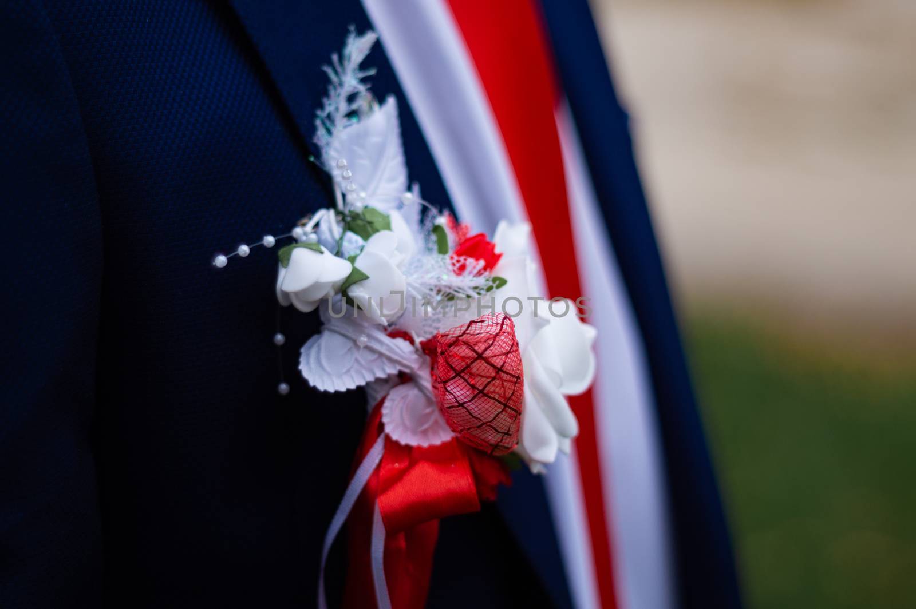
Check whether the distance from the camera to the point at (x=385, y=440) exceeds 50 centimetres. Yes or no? no
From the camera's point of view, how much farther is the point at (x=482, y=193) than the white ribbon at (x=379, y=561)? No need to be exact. The distance from the camera to the point at (x=482, y=193) minus the distance to the white ribbon at (x=379, y=561) comes out to 9 centimetres.
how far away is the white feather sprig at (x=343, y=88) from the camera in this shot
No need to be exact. By my estimate, the white feather sprig at (x=343, y=88) is 33 centimetres from the camera.
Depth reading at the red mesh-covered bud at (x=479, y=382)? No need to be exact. By my estimate, the red mesh-covered bud at (x=479, y=382) is 31 centimetres from the camera.
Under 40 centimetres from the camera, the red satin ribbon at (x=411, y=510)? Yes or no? yes
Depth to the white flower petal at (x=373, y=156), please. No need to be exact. Along the camera's viewing axis, the white flower petal at (x=373, y=156) is 34 centimetres out.
